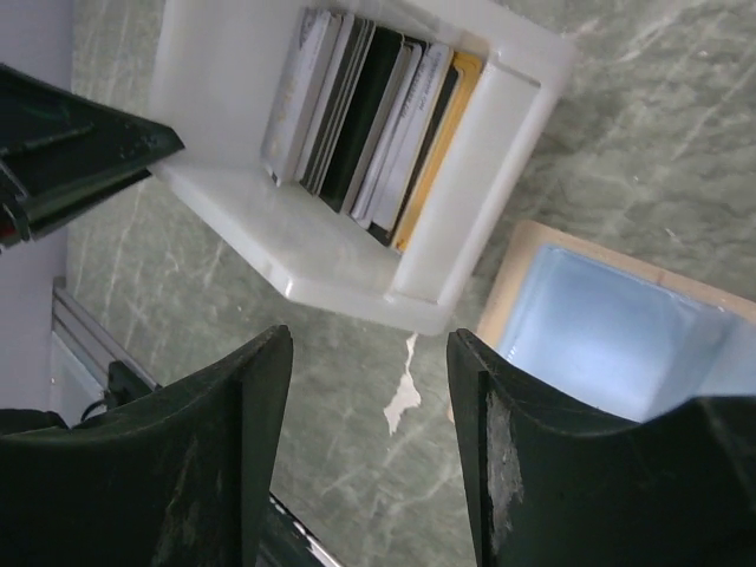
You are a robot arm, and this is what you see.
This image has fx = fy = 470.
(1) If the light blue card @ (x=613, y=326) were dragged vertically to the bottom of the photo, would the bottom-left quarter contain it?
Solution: no
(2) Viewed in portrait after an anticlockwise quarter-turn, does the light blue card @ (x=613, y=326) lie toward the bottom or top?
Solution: top
